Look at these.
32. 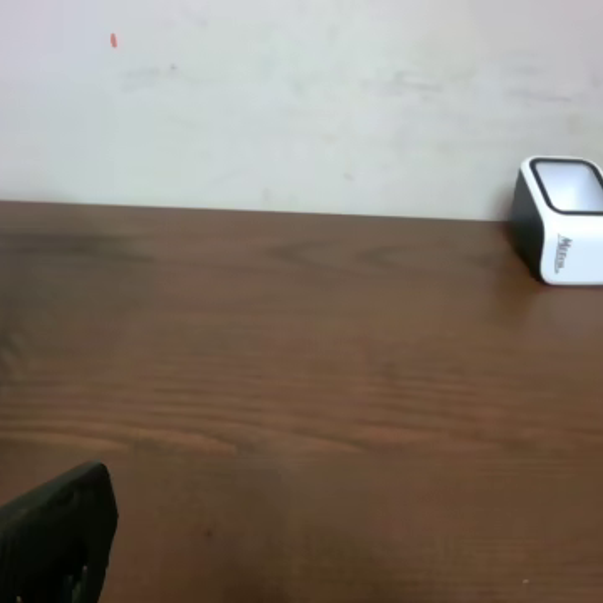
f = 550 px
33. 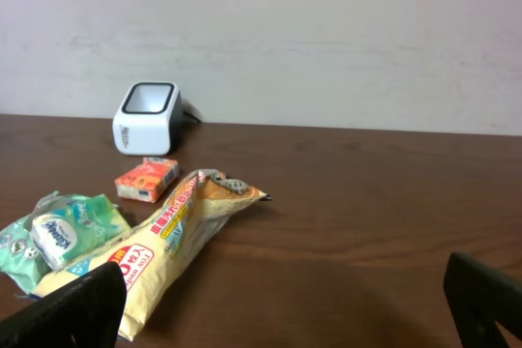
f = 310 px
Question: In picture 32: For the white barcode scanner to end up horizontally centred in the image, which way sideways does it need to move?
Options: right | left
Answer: left

